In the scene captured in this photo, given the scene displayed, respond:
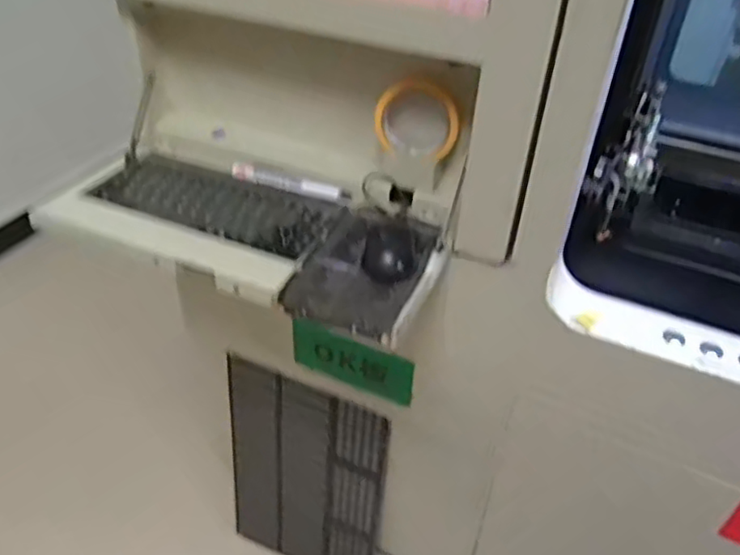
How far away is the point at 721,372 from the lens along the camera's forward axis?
0.690m

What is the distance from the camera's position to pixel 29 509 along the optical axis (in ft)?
4.692

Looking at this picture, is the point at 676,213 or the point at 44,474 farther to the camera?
the point at 44,474

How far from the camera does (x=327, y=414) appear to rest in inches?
41.64

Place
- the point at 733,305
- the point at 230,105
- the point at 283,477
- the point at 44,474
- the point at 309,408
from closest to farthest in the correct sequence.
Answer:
the point at 230,105, the point at 733,305, the point at 309,408, the point at 283,477, the point at 44,474

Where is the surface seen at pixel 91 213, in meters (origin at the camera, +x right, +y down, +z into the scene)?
(-0.298, -0.068, 0.697)

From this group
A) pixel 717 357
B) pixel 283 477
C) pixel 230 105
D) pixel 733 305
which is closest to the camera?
pixel 717 357

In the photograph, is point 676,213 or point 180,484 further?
point 180,484

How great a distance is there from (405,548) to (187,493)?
22.01 inches

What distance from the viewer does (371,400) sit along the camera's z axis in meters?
0.984

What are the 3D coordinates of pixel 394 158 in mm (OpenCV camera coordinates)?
(29, -141, 772)

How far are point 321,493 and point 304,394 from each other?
8.93 inches

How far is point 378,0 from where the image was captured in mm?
619

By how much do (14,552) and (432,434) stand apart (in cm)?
99.0

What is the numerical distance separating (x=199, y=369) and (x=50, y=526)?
455mm

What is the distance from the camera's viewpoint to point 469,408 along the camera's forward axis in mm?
936

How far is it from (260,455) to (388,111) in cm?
69.2

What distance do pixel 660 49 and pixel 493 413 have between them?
683 millimetres

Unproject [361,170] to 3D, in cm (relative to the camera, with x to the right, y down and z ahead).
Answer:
(-1.1, -13.4, 81.5)

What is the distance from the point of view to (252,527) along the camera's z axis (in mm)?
1268

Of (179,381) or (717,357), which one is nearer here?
(717,357)

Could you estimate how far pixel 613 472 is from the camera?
88.5 cm

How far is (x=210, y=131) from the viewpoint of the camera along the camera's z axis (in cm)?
84.7
